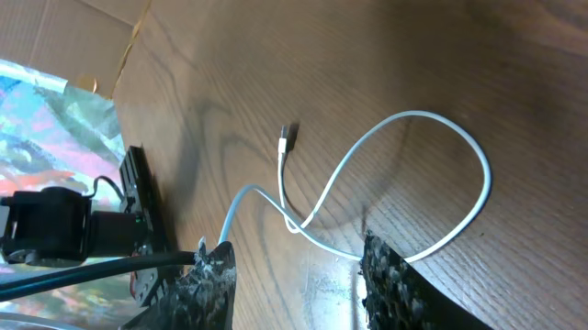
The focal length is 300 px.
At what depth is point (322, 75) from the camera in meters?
0.28

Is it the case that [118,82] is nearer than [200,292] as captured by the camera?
No

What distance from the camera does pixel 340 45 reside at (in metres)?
0.27

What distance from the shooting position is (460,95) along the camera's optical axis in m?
0.19

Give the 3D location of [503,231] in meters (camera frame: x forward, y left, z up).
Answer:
(0.158, -0.114, -0.036)

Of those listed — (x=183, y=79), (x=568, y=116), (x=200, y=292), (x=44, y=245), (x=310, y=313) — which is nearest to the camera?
(x=200, y=292)

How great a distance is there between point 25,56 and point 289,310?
2.813ft

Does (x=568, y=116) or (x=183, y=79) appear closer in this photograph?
(x=568, y=116)

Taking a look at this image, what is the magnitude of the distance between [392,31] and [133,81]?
2.169 feet

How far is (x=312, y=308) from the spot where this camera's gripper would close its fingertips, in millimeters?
160

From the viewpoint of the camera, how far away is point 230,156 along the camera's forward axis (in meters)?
0.36

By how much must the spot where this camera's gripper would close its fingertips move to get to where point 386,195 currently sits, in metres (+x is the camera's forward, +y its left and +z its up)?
(0.114, -0.067, 0.012)

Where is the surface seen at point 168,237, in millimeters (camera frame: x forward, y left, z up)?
(426, 176, -107)

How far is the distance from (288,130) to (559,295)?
0.22 metres

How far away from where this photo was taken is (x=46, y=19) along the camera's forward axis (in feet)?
2.21

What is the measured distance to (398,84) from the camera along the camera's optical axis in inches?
8.63

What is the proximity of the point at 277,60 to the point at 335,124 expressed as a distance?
12.0 cm

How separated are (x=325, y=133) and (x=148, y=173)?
15.11 inches

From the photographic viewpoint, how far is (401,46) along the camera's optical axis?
0.22 meters

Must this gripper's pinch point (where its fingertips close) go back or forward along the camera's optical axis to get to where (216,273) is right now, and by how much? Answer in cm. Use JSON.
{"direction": "back", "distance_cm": 2.1}

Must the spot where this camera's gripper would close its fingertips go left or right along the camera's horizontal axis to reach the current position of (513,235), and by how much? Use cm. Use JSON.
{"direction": "right", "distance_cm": 11.7}

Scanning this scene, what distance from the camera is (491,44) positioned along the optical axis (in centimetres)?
18.0

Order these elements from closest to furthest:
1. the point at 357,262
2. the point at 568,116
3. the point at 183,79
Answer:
the point at 568,116 < the point at 357,262 < the point at 183,79

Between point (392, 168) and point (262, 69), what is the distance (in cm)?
20.5

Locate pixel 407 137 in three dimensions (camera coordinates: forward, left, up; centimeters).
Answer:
(20.6, -8.1, 1.8)

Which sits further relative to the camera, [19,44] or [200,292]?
[19,44]

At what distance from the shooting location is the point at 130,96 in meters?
0.70
